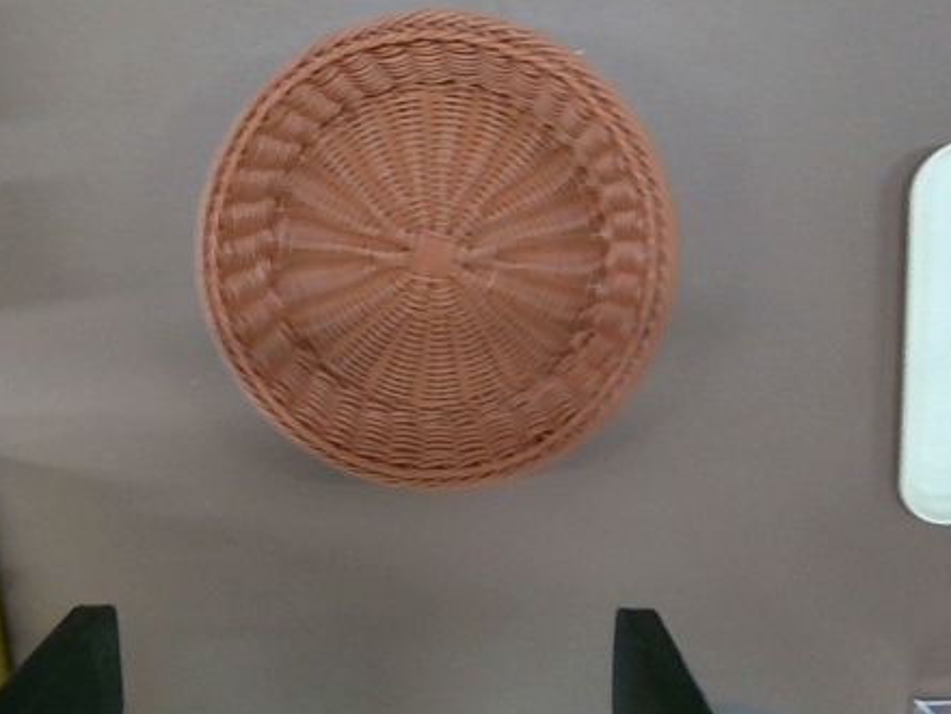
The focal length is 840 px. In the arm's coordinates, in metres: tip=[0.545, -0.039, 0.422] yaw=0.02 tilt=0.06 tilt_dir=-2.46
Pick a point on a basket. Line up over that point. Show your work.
Basket: pixel (435, 247)
Going straight down, the gripper lands at: (444, 305)
Offset right in the image: about -0.005 m
Offset up in the image: about 0.038 m
Image right, in the arm's axes = (cos(yaw), sin(yaw)) = (cos(0.02), sin(0.02)) = (1.000, 0.020)
Image up, in the arm's axes = (-sin(yaw), cos(yaw)) = (-0.020, 1.000)
Move = offset right * image right + offset up * image up = -0.005 * (1.000, 0.020) + 0.038 * (-0.020, 1.000) = (-0.006, 0.038) m
Target = tip + move = (0.545, -0.039) + (-0.006, 0.038) = (0.539, -0.001) m
Length of the move = sqrt((-0.006)^2 + 0.038^2) = 0.038 m
Lined up to begin with (within 0.02 m)? 0.038 >= 0.02, so no
